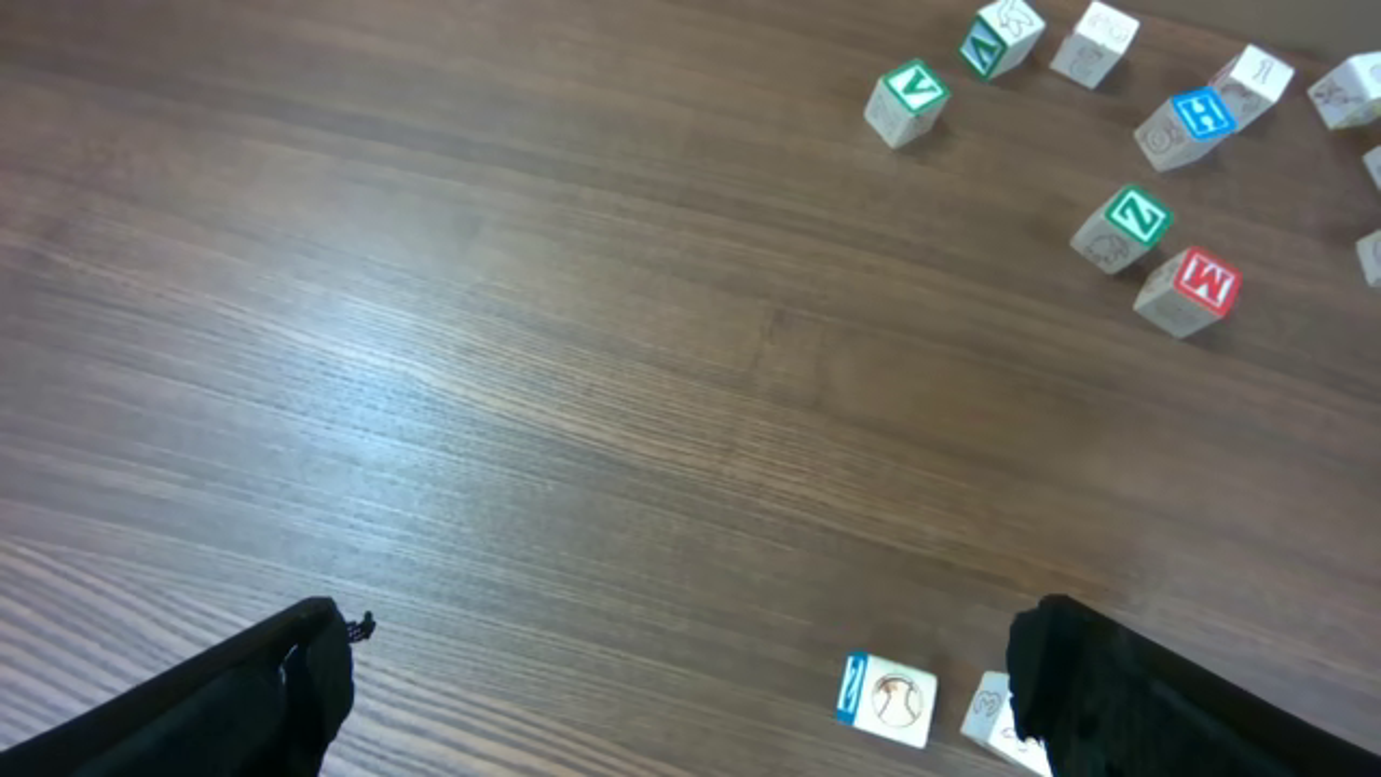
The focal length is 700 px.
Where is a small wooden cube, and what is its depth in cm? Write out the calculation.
Position in the image: (909, 98)
Endpoints: (883, 76), (929, 130)
Apparent size = sqrt((929 - 883)^2 + (130 - 76)^2) = 71 px
Physical size ≈ 4.2 cm
Depth = focal length * physical size / apparent size = 700 * 4.2 / 71 = 41.4 cm
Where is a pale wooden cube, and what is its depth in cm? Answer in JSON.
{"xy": [1187, 298], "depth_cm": 35.6}
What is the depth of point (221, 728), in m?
0.07
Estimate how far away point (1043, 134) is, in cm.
41.7
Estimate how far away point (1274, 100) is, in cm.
39.8
